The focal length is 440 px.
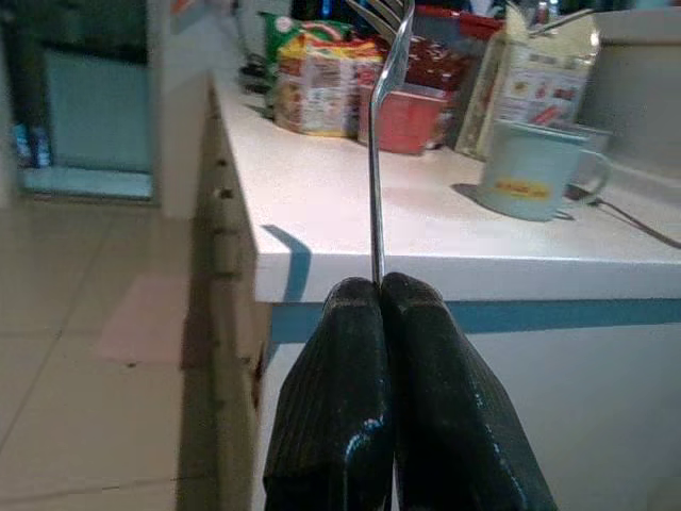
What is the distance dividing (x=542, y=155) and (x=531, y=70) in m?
0.322

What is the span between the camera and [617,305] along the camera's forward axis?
0.356 metres

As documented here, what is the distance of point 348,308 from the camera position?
3.10 inches

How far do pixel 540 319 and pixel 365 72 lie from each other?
446 mm

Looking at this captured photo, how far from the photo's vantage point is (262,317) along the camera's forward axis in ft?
0.940

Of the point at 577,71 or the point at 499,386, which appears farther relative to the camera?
the point at 577,71

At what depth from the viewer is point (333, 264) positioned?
0.259 meters

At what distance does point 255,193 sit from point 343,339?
286 mm

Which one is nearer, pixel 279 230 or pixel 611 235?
pixel 279 230

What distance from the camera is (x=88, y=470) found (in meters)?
0.890

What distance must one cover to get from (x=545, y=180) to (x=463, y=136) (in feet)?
1.167

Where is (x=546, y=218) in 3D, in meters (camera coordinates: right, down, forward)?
(0.184, -0.037, 0.392)

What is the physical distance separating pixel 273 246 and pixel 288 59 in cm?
42.0

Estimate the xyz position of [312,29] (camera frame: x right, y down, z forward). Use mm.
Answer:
(-45, -328, 610)

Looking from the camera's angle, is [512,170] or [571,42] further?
[571,42]

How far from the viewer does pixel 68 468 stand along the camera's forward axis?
0.886 m

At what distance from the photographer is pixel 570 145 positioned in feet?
1.160

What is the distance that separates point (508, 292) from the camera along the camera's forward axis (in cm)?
30.0

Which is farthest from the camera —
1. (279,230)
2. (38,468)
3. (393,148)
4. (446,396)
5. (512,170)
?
(38,468)

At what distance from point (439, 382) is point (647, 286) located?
0.364 m

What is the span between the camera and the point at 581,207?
1.594ft

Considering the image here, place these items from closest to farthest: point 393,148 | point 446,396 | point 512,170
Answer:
point 446,396 < point 512,170 < point 393,148

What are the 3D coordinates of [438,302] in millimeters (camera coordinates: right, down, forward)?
(17, 8, 79)
